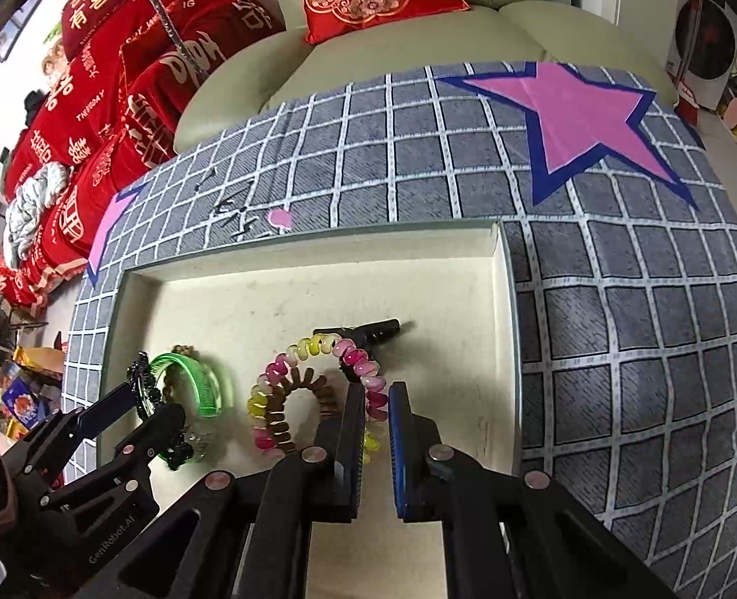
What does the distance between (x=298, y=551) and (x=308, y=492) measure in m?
0.020

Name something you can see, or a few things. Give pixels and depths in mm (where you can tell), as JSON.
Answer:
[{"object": "worktop", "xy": [637, 324], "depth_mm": 125}, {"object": "coiled plastic hair tie", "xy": [301, 354]}, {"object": "brown spiral hair tie", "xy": [280, 416]}]

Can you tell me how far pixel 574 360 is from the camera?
0.132 metres

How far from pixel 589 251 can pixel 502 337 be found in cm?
7.9

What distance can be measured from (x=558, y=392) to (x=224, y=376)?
0.195 m

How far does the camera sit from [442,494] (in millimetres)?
65

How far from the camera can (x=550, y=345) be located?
139 millimetres

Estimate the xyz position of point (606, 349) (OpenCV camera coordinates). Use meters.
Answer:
(0.124, 0.024, 0.127)

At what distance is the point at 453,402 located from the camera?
14.3cm

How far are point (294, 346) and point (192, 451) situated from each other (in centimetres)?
10.9

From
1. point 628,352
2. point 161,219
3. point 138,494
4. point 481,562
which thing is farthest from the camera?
point 161,219

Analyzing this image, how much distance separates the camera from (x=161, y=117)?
22.71 inches

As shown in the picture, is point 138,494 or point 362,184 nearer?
point 138,494

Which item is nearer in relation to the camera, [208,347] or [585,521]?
[585,521]

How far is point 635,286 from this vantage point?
133 mm

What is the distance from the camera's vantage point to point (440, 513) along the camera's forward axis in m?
0.061

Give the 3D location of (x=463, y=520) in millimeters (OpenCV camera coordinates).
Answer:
(19, 45, 50)

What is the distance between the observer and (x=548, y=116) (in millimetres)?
189
